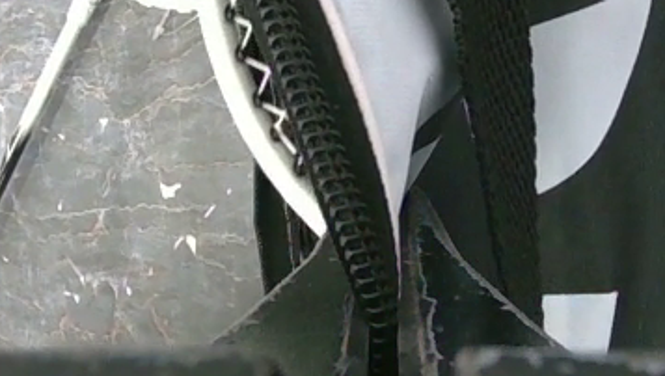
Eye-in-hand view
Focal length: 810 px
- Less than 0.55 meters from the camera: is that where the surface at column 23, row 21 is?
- yep
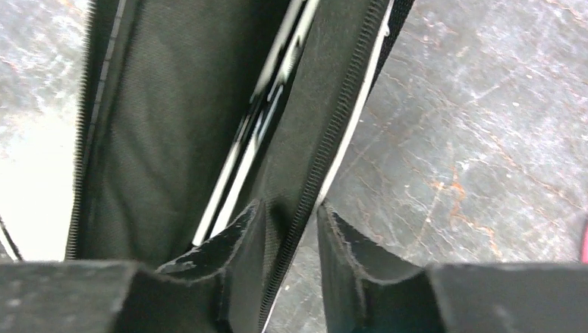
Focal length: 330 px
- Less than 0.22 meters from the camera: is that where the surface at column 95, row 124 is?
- yep
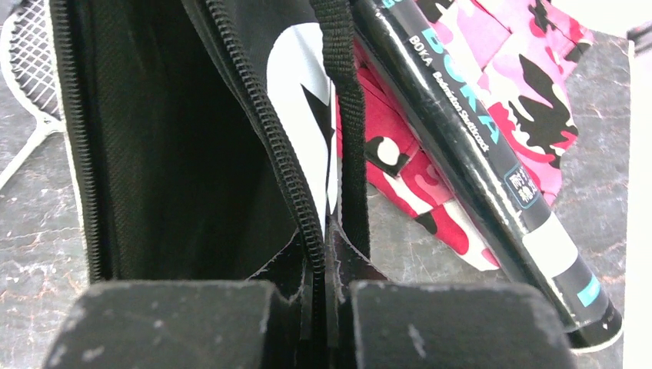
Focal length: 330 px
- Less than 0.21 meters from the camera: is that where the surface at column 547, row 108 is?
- nope
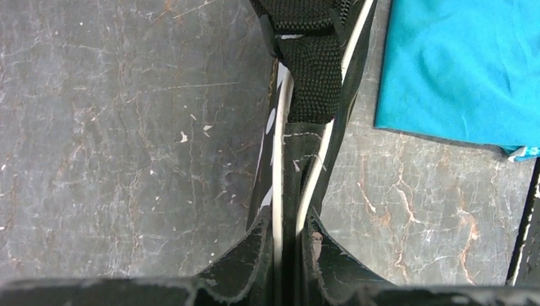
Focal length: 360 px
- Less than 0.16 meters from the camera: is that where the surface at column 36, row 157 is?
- nope
